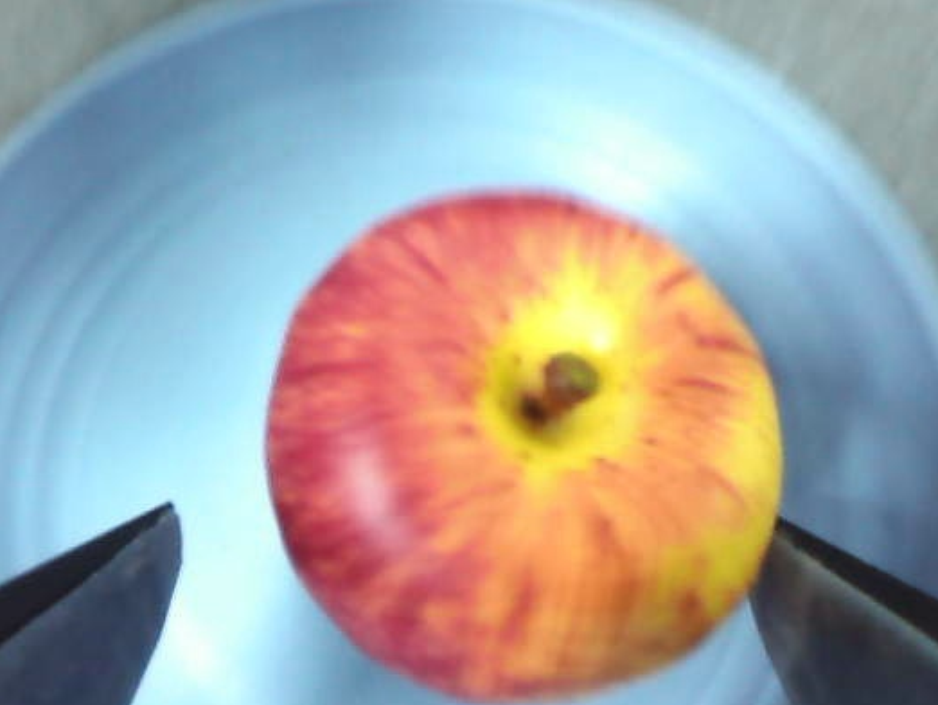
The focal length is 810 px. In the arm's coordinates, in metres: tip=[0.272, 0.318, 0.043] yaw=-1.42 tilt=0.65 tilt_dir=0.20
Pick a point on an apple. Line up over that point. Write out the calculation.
Apple: pixel (511, 446)
Spot straight below the gripper: (470, 526)
Error right in the picture ≈ 0.006 m
Error up in the picture ≈ 0.005 m
Picture right, in the arm's axes = (cos(yaw), sin(yaw)) = (cos(-1.42), sin(-1.42)) = (0.150, -0.989)
Picture up, in the arm's axes = (-sin(yaw), cos(yaw)) = (0.989, 0.150)
Move = error right × picture right + error up × picture up = 0.006 × (0.150, -0.989) + 0.005 × (0.989, 0.150) = (0.006, -0.005) m
Goal = tip + move = (0.272, 0.318) + (0.006, -0.005) = (0.278, 0.313) m
Distance to move = √(0.006² + (-0.005)²) = 0.008 m
Lined up to begin with (within 0.02 m)? 0.008 < 0.02, so yes
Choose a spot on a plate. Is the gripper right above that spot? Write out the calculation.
Plate: pixel (151, 211)
Spot straight below the gripper: (470, 526)
Error right in the picture ≈ -0.072 m
Error up in the picture ≈ 0.071 m
Picture right, in the arm's axes = (cos(yaw), sin(yaw)) = (cos(-1.42), sin(-1.42)) = (0.150, -0.989)
Picture up, in the arm's axes = (-sin(yaw), cos(yaw)) = (0.989, 0.150)
Move = error right × picture right + error up × picture up = -0.072 × (0.150, -0.989) + 0.071 × (0.989, 0.150) = (0.059, 0.082) m
Goal = tip + move = (0.272, 0.318) + (0.059, 0.082) = (0.331, 0.400) m
Distance to move = √(0.059² + 0.082²) = 0.101 m
Lined up (within 0.02 m)? 0.101 ≥ 0.02, so no
